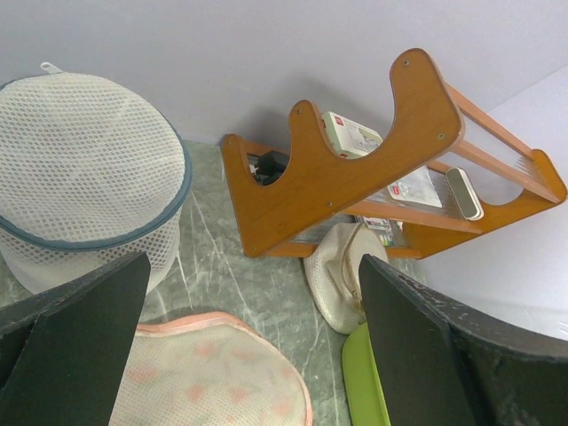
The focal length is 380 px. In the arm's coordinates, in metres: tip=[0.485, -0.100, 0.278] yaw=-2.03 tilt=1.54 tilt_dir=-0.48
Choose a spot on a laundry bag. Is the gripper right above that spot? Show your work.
Laundry bag: at (74, 161)
Where the gripper would land: (61, 383)
Offset right in the picture ≈ -0.062 m (measured parallel to the ground, though from here the point appears right of the landing spot)
Offset up in the picture ≈ 0.133 m
Picture right, in the arm's axes = (cos(yaw), sin(yaw)) = (cos(-2.03), sin(-2.03)) = (-0.443, -0.896)
Picture up, in the arm's axes = (-sin(yaw), cos(yaw)) = (0.896, -0.443)
Move = offset right · picture right + offset up · picture up = -0.062 · (-0.443, -0.896) + 0.133 · (0.896, -0.443) = (0.147, -0.003) m
New position = tip + move = (0.485, -0.100) + (0.147, -0.003) = (0.632, -0.103) m
Distance to move = √(0.147² + (-0.003)²) = 0.147 m
Lined up (within 0.02 m)? 0.147 ≥ 0.02, so no
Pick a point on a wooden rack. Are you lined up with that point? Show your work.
Wooden rack: at (325, 185)
Where the gripper would land: (61, 383)
Offset right in the picture ≈ 0.172 m
Offset up in the picture ≈ 0.207 m
Picture right, in the arm's axes = (cos(yaw), sin(yaw)) = (cos(-2.03), sin(-2.03)) = (-0.443, -0.896)
Picture up, in the arm's axes = (-sin(yaw), cos(yaw)) = (0.896, -0.443)
Move = offset right · picture right + offset up · picture up = 0.172 · (-0.443, -0.896) + 0.207 · (0.896, -0.443) = (0.109, -0.246) m
New position = tip + move = (0.485, -0.100) + (0.109, -0.246) = (0.594, -0.346) m
Distance to move = √(0.109² + (-0.246)²) = 0.269 m
Lined up (within 0.02 m)? 0.269 ≥ 0.02, so no
